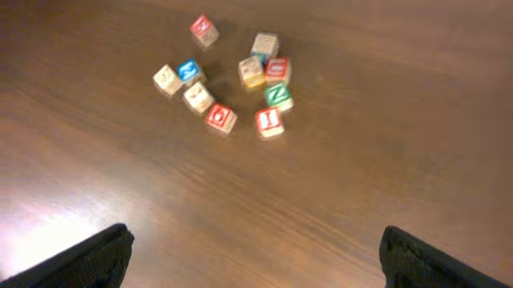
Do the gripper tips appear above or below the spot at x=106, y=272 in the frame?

above

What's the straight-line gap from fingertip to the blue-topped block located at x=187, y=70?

36.4 cm

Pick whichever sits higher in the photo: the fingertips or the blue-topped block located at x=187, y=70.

the blue-topped block located at x=187, y=70

